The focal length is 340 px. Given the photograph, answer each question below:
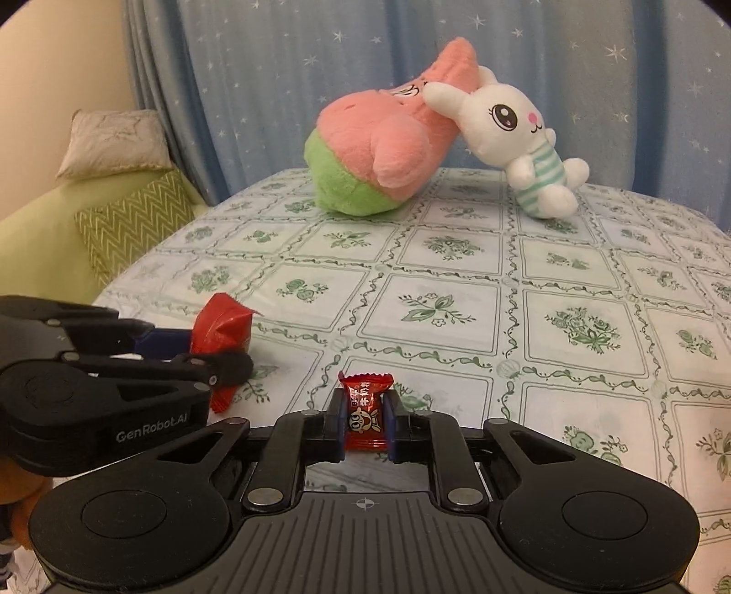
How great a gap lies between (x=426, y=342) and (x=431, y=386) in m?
0.03

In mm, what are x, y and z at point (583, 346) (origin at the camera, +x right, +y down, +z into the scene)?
(134, 18, 178)

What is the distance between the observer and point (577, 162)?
12.06 inches

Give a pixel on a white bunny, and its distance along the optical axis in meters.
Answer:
[516,137], 0.272 meters

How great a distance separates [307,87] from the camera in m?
0.68

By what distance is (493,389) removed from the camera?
0.17 metres

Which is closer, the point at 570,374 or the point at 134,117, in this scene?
the point at 570,374

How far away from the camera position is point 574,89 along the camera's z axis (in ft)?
1.24

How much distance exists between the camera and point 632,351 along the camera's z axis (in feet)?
0.55

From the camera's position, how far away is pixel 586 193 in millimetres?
384

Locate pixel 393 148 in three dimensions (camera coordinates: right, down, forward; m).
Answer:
(0.024, -0.139, 0.259)

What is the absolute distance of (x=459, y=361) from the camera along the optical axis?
0.613 feet

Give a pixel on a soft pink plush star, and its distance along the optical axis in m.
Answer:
(384, 151), 0.262 m

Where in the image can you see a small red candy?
(366,411)

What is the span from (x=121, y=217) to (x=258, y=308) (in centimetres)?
93.1

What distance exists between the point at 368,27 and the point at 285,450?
2.579ft

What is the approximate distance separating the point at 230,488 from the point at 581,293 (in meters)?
0.25

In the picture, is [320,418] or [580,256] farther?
[580,256]

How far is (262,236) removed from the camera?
0.35m

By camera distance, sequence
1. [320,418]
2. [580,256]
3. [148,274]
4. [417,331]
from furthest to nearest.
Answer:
[148,274] → [580,256] → [417,331] → [320,418]
